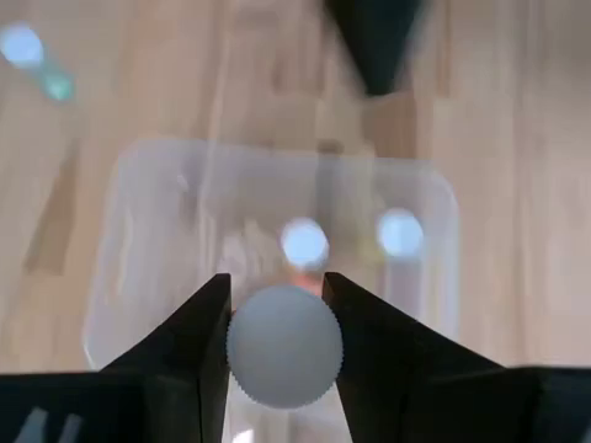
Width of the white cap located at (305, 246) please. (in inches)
1.0 in
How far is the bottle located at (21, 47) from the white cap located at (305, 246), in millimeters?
231 mm
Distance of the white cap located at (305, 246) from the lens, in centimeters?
23.0 cm
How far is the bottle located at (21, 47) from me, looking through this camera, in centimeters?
26.7 cm
